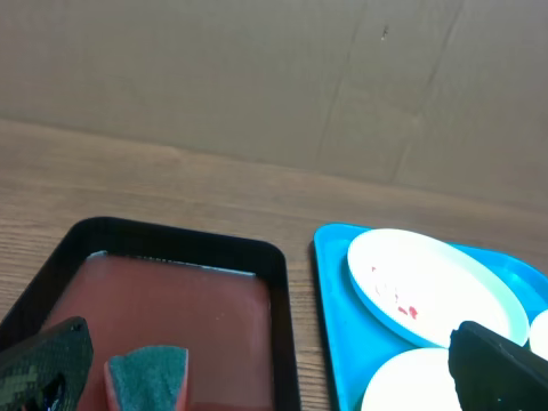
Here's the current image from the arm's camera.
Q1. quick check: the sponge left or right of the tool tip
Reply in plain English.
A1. I'd say left.

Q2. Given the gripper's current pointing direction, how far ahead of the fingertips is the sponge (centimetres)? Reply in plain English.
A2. Something like 8.8 cm.

